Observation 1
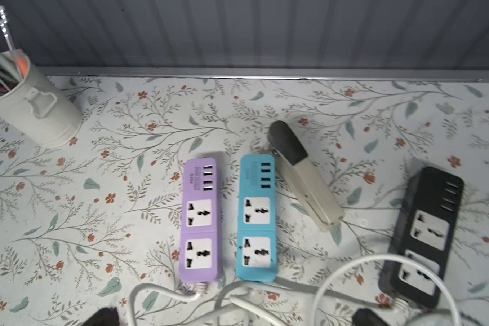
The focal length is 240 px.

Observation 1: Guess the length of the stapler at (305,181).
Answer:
0.144 m
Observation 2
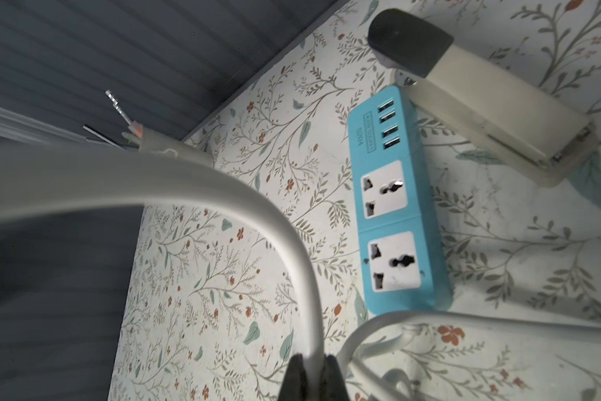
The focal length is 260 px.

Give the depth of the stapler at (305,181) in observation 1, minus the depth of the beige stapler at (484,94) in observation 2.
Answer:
0.164 m
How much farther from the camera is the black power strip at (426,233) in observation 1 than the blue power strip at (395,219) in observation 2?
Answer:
0.105 m
